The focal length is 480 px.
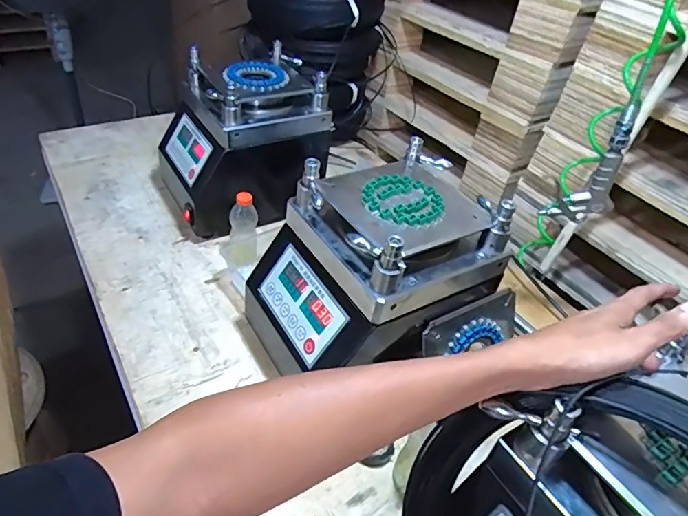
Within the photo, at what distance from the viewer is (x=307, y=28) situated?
1.081 meters

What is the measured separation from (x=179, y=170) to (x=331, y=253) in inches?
18.21

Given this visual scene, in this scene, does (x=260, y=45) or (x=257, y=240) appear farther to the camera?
(x=260, y=45)

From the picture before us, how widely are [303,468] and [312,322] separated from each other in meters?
0.312

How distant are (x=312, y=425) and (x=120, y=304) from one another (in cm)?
59.7

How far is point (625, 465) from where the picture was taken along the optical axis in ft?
1.251

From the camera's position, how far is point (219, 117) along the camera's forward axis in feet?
2.691

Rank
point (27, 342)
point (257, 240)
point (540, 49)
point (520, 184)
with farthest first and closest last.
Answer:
point (27, 342) > point (520, 184) > point (540, 49) > point (257, 240)

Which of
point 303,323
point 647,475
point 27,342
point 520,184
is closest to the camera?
point 647,475

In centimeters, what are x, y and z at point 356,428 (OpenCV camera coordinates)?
(0.7, 11.2, 31.8)

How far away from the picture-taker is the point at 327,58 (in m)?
1.130

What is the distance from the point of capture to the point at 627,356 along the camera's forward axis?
36.8cm

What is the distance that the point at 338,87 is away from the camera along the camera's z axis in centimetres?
120.6

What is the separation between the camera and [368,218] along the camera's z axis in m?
0.585

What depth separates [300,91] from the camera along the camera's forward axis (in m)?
0.873

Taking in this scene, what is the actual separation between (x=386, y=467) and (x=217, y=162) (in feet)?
1.819

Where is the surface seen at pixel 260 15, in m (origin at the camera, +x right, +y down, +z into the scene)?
(-0.199, -0.574, 1.115)

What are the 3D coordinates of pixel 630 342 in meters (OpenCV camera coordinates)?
(0.210, 0.062, 0.370)

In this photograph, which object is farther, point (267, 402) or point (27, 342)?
point (27, 342)

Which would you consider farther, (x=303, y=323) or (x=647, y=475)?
(x=303, y=323)

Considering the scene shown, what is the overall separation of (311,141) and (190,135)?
0.239 metres

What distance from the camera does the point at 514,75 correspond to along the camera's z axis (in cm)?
102.5

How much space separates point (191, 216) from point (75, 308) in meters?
1.014
